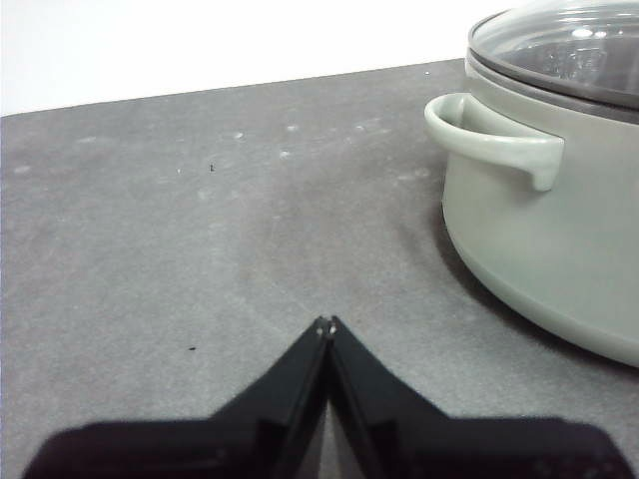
- If the lid at [571, 47] were moved farther out on its current side of the gripper, which way would it go in the image, right or left?
- right
- If this image were rotated 180 degrees, which side of the gripper would the lid at [571, 47] be on, right or left?
- left
